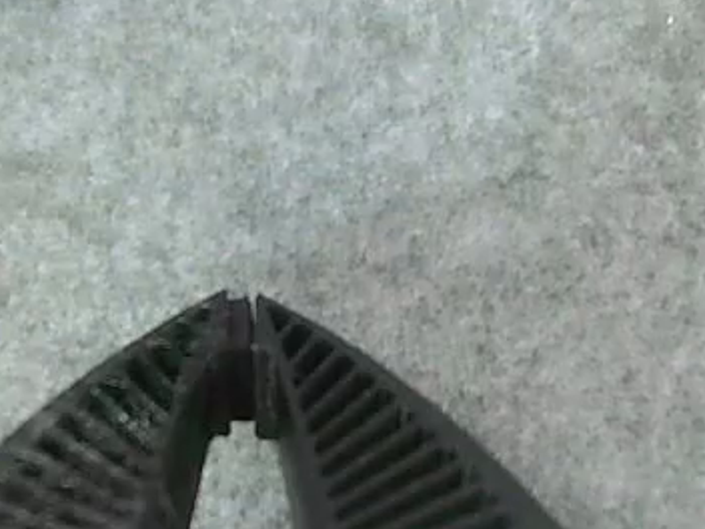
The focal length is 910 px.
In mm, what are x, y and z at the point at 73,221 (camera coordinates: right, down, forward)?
(-43, -7, 137)

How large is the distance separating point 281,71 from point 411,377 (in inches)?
2.02

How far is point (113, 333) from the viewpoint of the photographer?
13.7cm

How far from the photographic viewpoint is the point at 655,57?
145 millimetres

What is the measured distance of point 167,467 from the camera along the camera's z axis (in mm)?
98

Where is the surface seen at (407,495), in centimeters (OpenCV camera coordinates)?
(0.6, 2.3, 9.5)

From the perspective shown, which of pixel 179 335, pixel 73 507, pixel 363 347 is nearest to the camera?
pixel 73 507

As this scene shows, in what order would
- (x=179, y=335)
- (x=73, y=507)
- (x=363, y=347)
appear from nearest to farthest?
(x=73, y=507) < (x=179, y=335) < (x=363, y=347)

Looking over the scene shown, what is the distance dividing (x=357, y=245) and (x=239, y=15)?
0.040m

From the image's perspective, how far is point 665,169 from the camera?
0.477 feet

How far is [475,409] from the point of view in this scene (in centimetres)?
14.2

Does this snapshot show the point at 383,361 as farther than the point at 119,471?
Yes

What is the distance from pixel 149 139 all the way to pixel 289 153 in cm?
2.2

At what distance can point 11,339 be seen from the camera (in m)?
0.136

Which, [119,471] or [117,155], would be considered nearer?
[119,471]

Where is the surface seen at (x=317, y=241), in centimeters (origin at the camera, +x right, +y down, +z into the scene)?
(-0.5, -0.4, 14.0)

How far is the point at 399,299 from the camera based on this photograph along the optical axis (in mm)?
141

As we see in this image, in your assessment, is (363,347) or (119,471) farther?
(363,347)

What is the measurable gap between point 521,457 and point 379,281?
34mm

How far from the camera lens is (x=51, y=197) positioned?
0.447 ft

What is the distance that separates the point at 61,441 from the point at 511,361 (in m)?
0.072

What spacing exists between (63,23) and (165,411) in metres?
0.066

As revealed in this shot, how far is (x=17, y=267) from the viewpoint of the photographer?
136 mm
